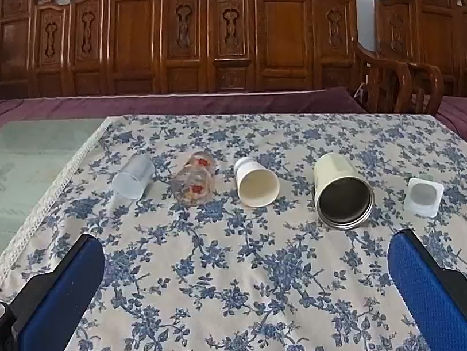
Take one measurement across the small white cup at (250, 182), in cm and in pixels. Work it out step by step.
Real size ≈ 6.9 cm
Opposite edges: (236, 184), (277, 179)
Size in the image = √((277 - 236)² + (184 - 179)²) = 41 px
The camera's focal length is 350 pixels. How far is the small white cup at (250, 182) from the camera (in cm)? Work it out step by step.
Distance = focal length · real size / size in the image = 350 · 6.9 / 41 = 58.9 cm
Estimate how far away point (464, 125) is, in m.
1.155
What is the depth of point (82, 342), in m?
0.320
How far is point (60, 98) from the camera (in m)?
1.566
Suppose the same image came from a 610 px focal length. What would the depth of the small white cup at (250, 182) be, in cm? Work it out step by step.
Distance = focal length · real size / size in the image = 610 · 6.9 / 41 = 102.7 cm
